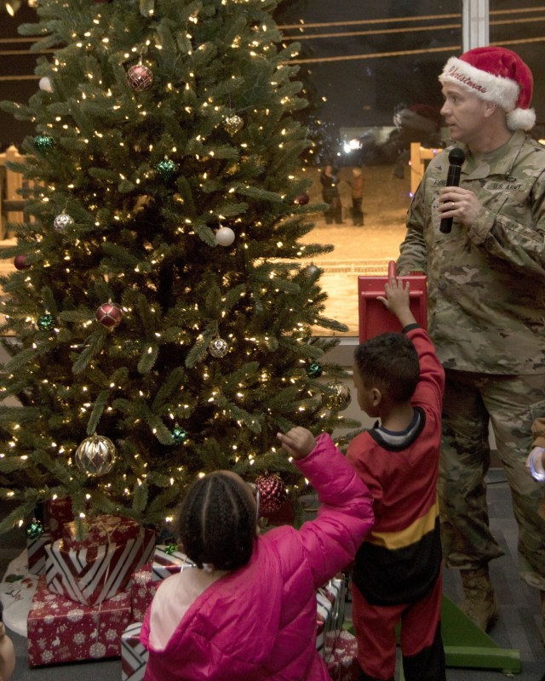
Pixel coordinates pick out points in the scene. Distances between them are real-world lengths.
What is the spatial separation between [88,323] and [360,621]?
4.28ft

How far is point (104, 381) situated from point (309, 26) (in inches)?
104

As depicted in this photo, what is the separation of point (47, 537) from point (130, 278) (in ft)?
3.59

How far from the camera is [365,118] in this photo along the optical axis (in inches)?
178

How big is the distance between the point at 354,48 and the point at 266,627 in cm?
361

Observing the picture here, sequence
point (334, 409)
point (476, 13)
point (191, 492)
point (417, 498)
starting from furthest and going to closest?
point (476, 13) > point (334, 409) > point (417, 498) > point (191, 492)

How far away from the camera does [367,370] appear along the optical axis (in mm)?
2059

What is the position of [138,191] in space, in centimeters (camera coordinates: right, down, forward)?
(-46, -52, 281)

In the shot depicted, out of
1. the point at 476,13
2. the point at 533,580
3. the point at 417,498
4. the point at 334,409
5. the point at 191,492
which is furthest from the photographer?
the point at 476,13

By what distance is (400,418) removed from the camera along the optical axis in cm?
206

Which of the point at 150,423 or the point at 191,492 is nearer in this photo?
the point at 191,492

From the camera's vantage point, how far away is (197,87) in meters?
2.77

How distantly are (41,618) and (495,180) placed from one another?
6.72ft

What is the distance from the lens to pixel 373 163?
181 inches

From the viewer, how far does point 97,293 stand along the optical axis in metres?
2.72

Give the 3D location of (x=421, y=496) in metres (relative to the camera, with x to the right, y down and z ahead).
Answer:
(0.38, 0.40, 2.10)

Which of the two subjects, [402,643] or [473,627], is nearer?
[402,643]

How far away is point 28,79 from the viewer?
4.58 meters

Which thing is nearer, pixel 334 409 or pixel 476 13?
pixel 334 409

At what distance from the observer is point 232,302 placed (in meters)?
2.71

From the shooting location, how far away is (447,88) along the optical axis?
104 inches

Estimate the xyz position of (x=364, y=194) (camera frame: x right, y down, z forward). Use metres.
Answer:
(0.53, -0.83, 4.63)

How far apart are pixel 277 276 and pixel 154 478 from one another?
2.75ft
